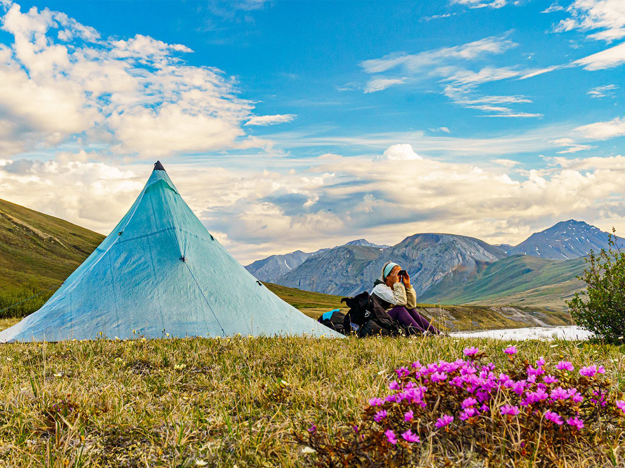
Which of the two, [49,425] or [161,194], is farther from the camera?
[161,194]

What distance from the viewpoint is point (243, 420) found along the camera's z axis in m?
4.08

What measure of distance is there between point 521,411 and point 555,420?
0.85 ft

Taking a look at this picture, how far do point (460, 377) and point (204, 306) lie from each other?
901 cm

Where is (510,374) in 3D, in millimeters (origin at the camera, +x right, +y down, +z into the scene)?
(1636, 1168, 3726)

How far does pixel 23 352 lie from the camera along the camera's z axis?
7.95m

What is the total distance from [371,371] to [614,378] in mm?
2529

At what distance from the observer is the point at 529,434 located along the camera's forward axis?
3.12 meters

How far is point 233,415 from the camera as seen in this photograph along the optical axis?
4.30 metres

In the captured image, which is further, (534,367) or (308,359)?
(308,359)

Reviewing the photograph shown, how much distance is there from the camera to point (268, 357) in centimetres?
648

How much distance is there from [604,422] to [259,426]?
108 inches

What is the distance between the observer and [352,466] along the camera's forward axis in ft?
9.65

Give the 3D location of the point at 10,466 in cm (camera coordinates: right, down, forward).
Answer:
(-237, 183, 343)

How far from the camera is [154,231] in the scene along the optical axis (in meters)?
12.4

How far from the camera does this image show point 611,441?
335 cm

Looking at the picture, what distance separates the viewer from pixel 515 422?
2992mm

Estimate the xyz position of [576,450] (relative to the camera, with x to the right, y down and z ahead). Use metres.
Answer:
(1.83, 1.51, 3.14)

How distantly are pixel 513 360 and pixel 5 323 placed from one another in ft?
60.9

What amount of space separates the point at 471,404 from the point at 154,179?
12496 mm

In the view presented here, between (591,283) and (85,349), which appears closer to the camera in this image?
(85,349)

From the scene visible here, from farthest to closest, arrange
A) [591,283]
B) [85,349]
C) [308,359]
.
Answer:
[591,283] → [85,349] → [308,359]

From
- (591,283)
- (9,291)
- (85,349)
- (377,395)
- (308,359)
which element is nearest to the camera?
(377,395)
